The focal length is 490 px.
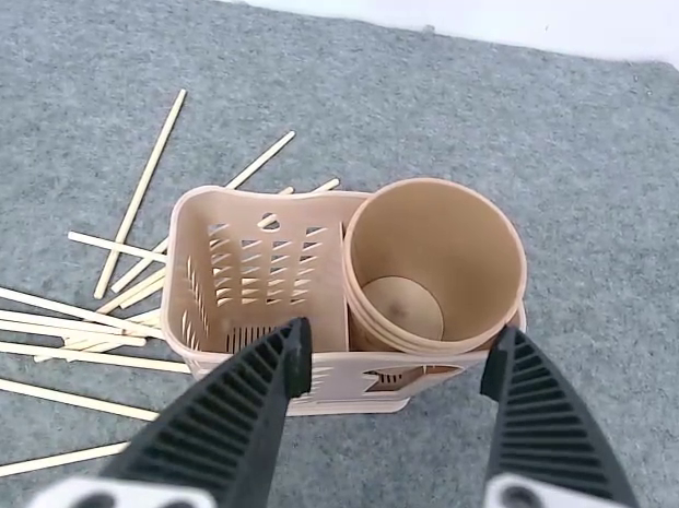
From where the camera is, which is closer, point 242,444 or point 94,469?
point 242,444

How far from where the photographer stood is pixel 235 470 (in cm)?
8.6

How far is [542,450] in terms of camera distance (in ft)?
0.278

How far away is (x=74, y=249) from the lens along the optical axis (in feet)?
1.127

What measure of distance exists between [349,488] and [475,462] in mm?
87

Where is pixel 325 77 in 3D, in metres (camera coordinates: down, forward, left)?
(-0.164, 0.459, 0.013)

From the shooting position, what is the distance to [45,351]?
30.9 cm

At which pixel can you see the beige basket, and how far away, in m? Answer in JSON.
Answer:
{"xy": [210, 217], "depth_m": 0.221}

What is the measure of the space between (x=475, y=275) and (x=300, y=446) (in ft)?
0.547

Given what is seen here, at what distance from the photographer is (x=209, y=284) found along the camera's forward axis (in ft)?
0.906

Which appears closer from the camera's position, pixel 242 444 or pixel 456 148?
pixel 242 444

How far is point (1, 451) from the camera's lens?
0.285 metres

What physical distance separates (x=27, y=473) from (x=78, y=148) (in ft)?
0.745

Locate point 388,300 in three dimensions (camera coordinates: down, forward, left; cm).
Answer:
(2.5, 26.4, -2.6)

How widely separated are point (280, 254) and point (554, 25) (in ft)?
1.417

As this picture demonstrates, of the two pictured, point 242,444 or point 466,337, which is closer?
point 242,444

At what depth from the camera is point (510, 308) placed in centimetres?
18.5

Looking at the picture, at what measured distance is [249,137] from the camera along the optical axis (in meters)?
0.413
